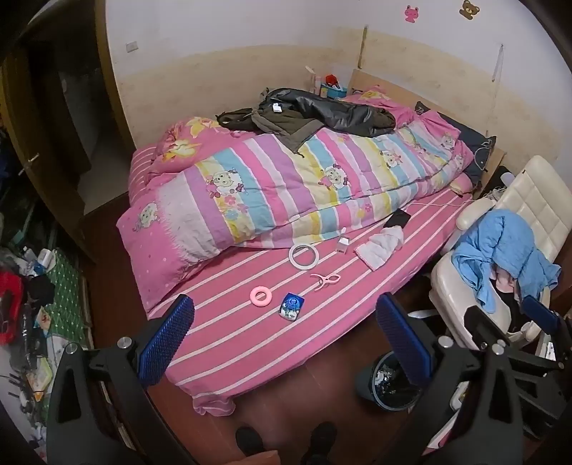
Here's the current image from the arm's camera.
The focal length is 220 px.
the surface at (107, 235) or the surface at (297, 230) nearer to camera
the surface at (297, 230)
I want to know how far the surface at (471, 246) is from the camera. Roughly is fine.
28 inches
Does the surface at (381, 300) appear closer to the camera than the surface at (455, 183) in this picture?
yep
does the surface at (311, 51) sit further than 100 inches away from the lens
nope
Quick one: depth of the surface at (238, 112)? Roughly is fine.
40 inches
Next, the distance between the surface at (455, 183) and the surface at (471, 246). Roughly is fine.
21 inches
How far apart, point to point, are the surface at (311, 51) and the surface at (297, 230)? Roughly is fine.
78 inches
